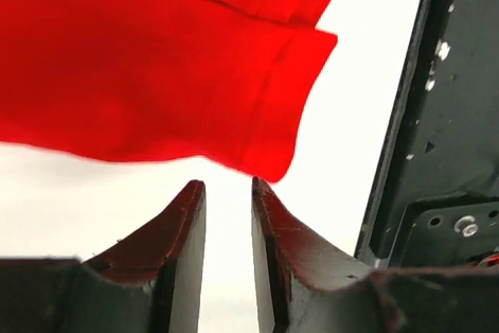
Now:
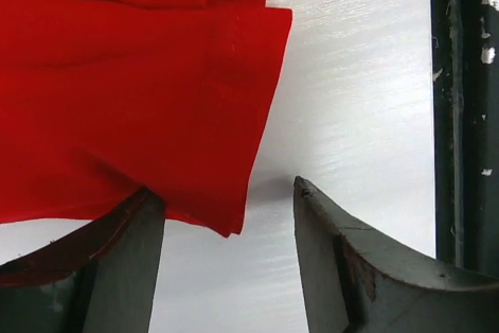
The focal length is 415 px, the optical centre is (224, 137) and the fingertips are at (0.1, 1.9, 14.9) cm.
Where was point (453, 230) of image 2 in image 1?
[374, 193]
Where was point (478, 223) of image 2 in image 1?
[395, 189]
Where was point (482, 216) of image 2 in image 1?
[399, 185]
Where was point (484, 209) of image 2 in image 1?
[402, 180]
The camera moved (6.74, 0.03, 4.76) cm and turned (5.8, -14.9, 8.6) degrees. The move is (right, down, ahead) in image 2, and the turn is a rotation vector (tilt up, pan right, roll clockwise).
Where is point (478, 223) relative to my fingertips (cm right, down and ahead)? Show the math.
In image 1: (395, 189)
Lens distortion: small
With the camera's turn undone = (395, 189) rotated by (-5.8, 14.9, -8.6) degrees = (555, 204)
Shift in x = 555 - 478 = 77 px
Pixels from centre = 555 - 224 = 331 px
Depth = (focal length × move right - pixels from centre × move ahead) / shift = (415 × 6.74 - 331 × 4.76) / 77 = (2797.1 - 1575.56) / 77 = 1221.54 / 77 = 15.9 cm
Right of the camera = (x - centre x) × depth / focal length = (478 - 224) × 15.9 / 415 = 9.7 cm
Down from the camera = (y - centre y) × depth / focal length = (223 - 137) × 15.9 / 415 = 3.3 cm
From the fingertips = (right, down, depth) - fingertips = (9.7, 3.3, 15.9) - (0.1, 1.9, 14.9) = (9.6, 1.4, 1.0) cm
Between the fingers? no
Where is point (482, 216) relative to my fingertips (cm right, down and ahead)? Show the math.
In image 1: (399, 185)
Lens distortion: small
With the camera's turn undone = (399, 185) rotated by (-5.8, 14.9, -8.6) degrees = (560, 199)
Shift in x = 560 - 482 = 78 px
Pixels from centre = 560 - 224 = 336 px
Depth = (focal length × move right - pixels from centre × move ahead) / shift = (415 × 6.74 - 336 × 4.76) / 78 = (2797.1 - 1599.36) / 78 = 1197.74 / 78 = 15.4 cm
Right of the camera = (x - centre x) × depth / focal length = (482 - 224) × 15.4 / 415 = 9.6 cm
Down from the camera = (y - centre y) × depth / focal length = (216 - 137) × 15.4 / 415 = 2.9 cm
From the fingertips = (right, down, depth) - fingertips = (9.6, 2.9, 15.4) - (0.1, 1.9, 14.9) = (9.5, 1.0, 0.5) cm
Between the fingers? no
